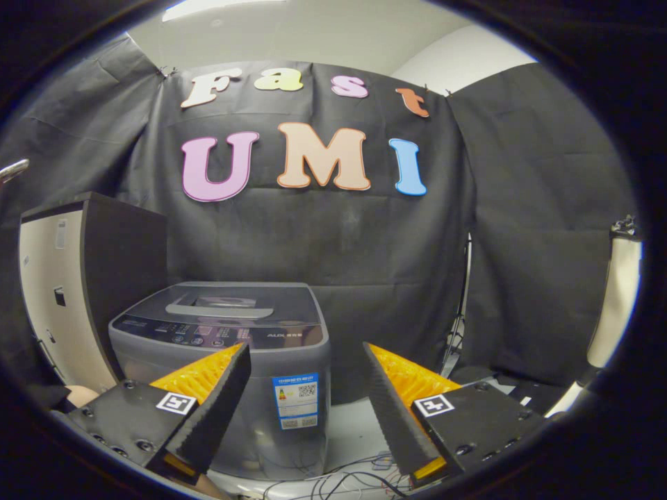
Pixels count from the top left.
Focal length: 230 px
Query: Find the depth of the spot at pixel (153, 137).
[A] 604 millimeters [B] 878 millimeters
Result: [A] 604 millimeters
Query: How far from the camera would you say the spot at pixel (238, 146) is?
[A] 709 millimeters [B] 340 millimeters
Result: [A] 709 millimeters
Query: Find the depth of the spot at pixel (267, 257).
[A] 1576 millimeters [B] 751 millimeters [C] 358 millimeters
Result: [B] 751 millimeters
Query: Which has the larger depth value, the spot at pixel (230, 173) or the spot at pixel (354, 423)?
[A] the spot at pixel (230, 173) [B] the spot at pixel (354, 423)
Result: [A] the spot at pixel (230, 173)
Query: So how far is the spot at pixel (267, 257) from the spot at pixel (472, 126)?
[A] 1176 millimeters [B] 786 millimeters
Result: [A] 1176 millimeters
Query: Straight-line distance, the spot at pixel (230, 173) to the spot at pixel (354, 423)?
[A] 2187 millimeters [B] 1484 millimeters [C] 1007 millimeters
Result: [C] 1007 millimeters
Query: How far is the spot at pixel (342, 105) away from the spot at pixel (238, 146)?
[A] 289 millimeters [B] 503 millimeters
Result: [B] 503 millimeters
